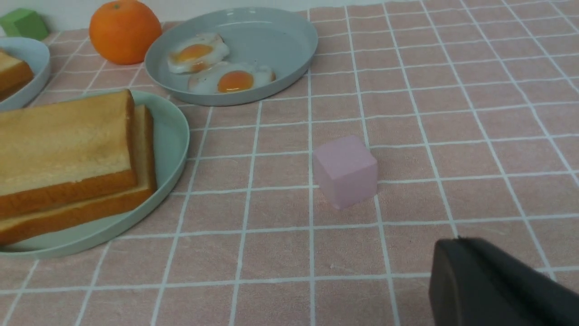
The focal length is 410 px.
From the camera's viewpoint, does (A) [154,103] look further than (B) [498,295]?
Yes

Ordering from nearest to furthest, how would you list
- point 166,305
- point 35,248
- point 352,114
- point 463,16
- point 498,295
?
point 498,295 → point 166,305 → point 35,248 → point 352,114 → point 463,16

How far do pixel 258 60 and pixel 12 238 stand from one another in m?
0.284

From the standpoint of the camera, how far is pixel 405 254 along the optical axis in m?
0.264

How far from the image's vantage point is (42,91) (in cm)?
45.3

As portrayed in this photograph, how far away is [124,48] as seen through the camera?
0.458 m

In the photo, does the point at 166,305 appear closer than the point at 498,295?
No

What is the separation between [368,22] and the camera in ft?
1.631

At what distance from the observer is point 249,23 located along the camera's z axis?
51.3cm

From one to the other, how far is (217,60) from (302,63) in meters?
0.091

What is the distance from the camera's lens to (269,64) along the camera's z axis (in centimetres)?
44.6

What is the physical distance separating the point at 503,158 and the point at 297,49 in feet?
0.822

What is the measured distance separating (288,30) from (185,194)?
0.866 feet

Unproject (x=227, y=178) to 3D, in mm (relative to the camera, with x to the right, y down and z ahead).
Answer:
(-57, 6, 329)

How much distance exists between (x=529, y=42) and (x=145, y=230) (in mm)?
417

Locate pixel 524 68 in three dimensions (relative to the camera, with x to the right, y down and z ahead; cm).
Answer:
(21.9, -9.9, 40.0)

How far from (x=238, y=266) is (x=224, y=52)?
0.268 metres

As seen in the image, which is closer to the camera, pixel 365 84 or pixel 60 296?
pixel 60 296

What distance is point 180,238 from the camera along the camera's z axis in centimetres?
29.1

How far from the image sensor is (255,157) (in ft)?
1.130

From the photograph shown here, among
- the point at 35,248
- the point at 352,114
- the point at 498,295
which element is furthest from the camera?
the point at 352,114

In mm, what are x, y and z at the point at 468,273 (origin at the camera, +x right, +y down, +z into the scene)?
(38, 23, 93)

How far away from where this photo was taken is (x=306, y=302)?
0.811 feet
